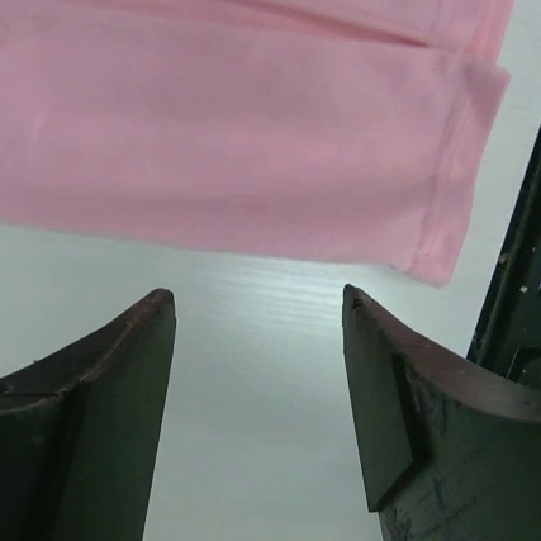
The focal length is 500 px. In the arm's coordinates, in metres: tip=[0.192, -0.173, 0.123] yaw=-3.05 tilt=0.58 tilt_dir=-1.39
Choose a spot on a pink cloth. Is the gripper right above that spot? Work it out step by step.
Pink cloth: at (279, 94)
Going straight down, the gripper lands at: (271, 213)
Gap right in the picture ≈ 0.004 m
Gap up in the picture ≈ 0.059 m
Picture right, in the arm's axes = (cos(yaw), sin(yaw)) = (cos(-3.05), sin(-3.05)) = (-0.996, -0.091)
Picture up, in the arm's axes = (-sin(yaw), cos(yaw)) = (0.091, -0.996)
Move = gap right × picture right + gap up × picture up = 0.004 × (-0.996, -0.091) + 0.059 × (0.091, -0.996) = (0.001, -0.059) m
New position = tip + move = (0.192, -0.173) + (0.001, -0.059) = (0.193, -0.232) m
Distance to move = √(0.001² + (-0.059)²) = 0.059 m
Lined up (within 0.02 m)? 0.059 ≥ 0.02, so no
